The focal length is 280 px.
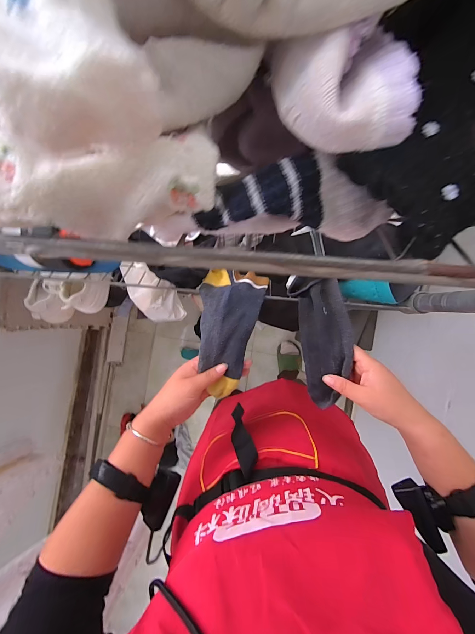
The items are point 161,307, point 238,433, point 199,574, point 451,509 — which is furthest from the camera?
point 161,307

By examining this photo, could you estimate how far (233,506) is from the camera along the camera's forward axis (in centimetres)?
33.7

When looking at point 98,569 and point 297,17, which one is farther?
point 98,569

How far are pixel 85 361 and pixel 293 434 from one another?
3.917 ft

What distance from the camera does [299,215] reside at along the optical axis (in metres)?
0.113

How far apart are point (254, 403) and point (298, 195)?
2.032ft

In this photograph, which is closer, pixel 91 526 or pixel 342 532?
pixel 342 532

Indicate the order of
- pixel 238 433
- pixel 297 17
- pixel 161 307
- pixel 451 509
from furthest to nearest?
1. pixel 161 307
2. pixel 238 433
3. pixel 451 509
4. pixel 297 17

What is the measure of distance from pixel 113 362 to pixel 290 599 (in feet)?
4.569

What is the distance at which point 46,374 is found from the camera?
1.096 m

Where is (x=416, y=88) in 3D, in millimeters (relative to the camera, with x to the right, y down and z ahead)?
(56, -71, 86)

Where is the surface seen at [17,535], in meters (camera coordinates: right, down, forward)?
(-0.444, 0.440, 0.559)

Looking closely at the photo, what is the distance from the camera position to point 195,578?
21.8cm

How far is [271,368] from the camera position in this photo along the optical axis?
1.394 metres

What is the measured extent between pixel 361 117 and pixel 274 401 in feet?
2.047

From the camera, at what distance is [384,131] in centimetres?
9.1

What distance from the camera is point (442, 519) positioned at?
12.57 inches

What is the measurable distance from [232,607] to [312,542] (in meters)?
0.074

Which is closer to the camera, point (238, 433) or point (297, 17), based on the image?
point (297, 17)

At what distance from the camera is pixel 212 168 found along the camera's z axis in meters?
0.102

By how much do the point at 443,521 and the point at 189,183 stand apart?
1.443 ft

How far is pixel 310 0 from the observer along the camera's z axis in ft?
0.255

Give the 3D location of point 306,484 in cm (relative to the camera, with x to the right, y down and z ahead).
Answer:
(8.6, 20.9, 34.5)
